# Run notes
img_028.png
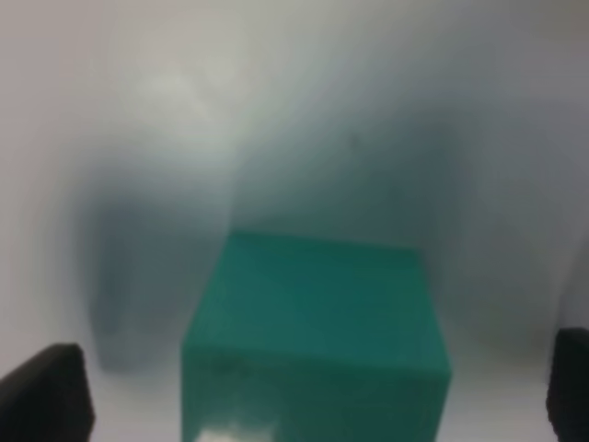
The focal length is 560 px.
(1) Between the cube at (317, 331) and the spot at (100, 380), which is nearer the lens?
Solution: the cube at (317, 331)
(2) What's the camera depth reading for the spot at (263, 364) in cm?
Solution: 8.1 centimetres from the camera.
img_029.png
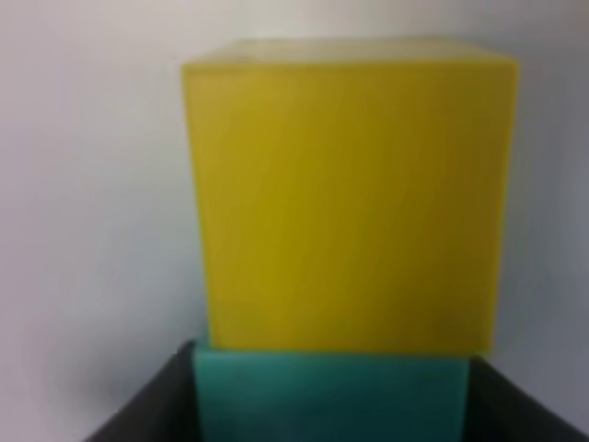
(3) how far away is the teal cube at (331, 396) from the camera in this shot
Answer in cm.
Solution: Looks like 9.7 centimetres.
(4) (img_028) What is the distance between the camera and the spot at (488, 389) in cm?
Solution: 12.5 centimetres or so.
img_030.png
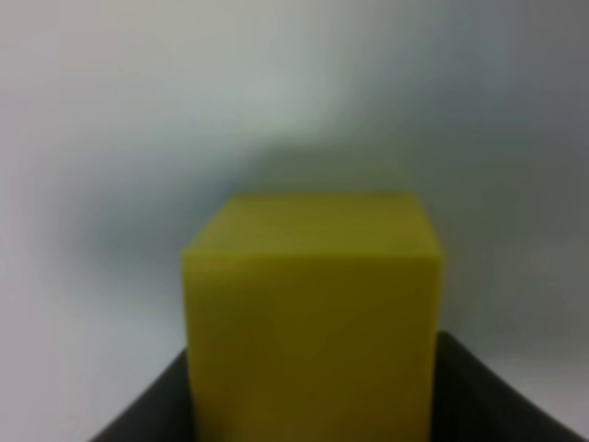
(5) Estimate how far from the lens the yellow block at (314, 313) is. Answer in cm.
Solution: Roughly 9.7 centimetres from the viewpoint.
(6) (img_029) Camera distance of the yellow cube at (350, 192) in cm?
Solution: 8.4 centimetres or so.
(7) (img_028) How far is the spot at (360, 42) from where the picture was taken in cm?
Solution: About 9.8 centimetres from the camera.
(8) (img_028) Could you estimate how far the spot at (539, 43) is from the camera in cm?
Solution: The camera is 9.7 centimetres from the spot at (539, 43).
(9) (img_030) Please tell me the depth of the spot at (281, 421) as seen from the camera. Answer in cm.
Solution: It's about 10.5 centimetres away.
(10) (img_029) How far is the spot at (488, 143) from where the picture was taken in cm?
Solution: It's about 8.1 centimetres away.
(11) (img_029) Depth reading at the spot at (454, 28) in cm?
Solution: The depth is 10.8 centimetres.
